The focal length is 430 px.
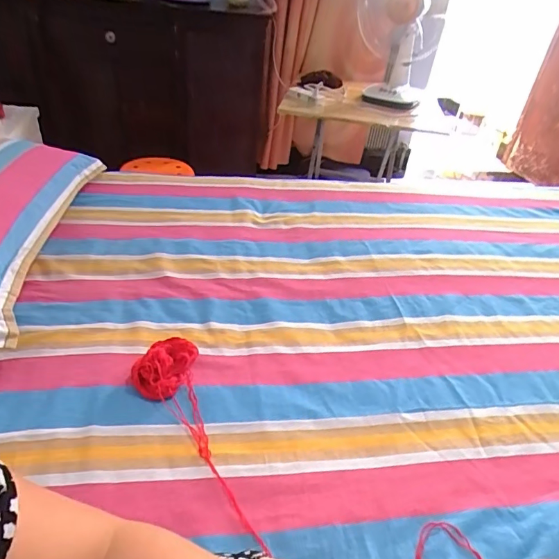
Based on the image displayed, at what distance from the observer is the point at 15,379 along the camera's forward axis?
638 mm

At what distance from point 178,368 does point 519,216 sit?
101.6cm

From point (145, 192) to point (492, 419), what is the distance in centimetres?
92.7

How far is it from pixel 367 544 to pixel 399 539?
3.8cm

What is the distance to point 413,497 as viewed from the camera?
20.95 inches

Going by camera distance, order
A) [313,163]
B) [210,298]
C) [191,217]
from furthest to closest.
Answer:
[313,163] > [191,217] > [210,298]

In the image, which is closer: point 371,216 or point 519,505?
point 519,505

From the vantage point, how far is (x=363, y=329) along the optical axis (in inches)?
30.60

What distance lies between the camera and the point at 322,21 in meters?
1.930

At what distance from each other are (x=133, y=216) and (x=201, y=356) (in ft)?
1.586

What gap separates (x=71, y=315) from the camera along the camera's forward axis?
2.426 ft

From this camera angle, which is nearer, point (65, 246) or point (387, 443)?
point (387, 443)

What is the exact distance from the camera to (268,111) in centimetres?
188.4

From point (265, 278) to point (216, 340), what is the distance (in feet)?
0.680

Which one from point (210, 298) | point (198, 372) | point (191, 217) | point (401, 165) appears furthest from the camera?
point (401, 165)

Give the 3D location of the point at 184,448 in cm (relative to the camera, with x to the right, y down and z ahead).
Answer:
(-12.2, 21.7, 55.3)

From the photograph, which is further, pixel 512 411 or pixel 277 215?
pixel 277 215

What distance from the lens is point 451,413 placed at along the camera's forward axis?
0.634 metres

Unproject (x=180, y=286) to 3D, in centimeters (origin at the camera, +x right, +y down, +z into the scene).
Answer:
(-18.8, 1.4, 81.9)

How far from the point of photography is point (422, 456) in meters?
0.578

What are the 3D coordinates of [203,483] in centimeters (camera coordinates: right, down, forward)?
(-9.2, 24.6, 52.1)

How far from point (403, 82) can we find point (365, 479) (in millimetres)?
1759

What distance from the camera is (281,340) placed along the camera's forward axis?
0.731 m
